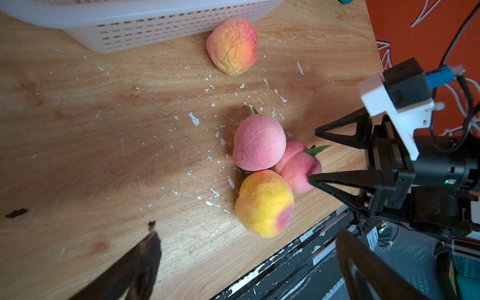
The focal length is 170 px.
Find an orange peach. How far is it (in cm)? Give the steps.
Location: (232, 45)
Endpoints: (213, 62), (255, 31)
Size in pixels = √((255 − 213)² + (62 − 31)²) = 52 px
Actual size ≈ 7.1 cm
Distance from the camera = focal length × actual size / size in pixels = 170 × 7.1 / 52 = 23.2 cm
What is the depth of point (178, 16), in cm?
18.0
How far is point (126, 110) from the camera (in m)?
0.21
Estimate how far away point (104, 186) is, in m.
0.19
